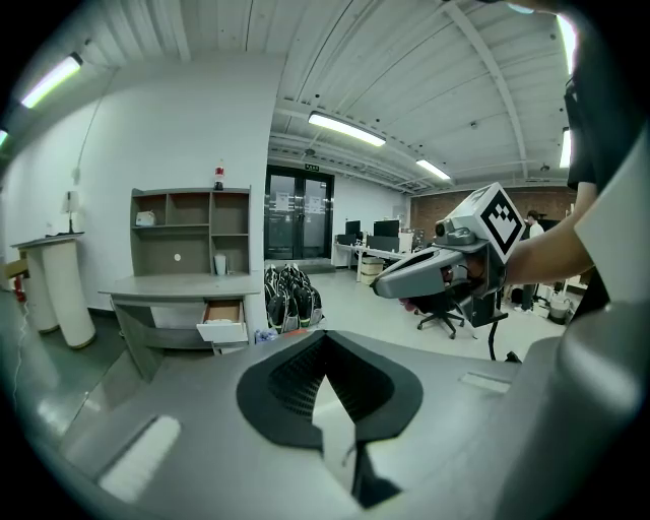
what depth is the ceiling tubes at (x=344, y=129) at Answer: 68.8 in
What is the distance between the camera and point (x=461, y=194)? Answer: 136.6 in
I'd like the distance from the camera to point (x=374, y=354). Answer: 2.7 in
Tell me the distance between the camera and point (x=318, y=132). Answer: 86.5 in
From the ceiling tubes at (x=344, y=129), how far is point (x=461, y=194)? Answer: 164.4 in
Let me check the distance from point (x=318, y=132) to point (x=267, y=119). Answer: 64.1 in
Can you tell how far point (x=267, y=119) is from the camera? Answer: 37.9 in
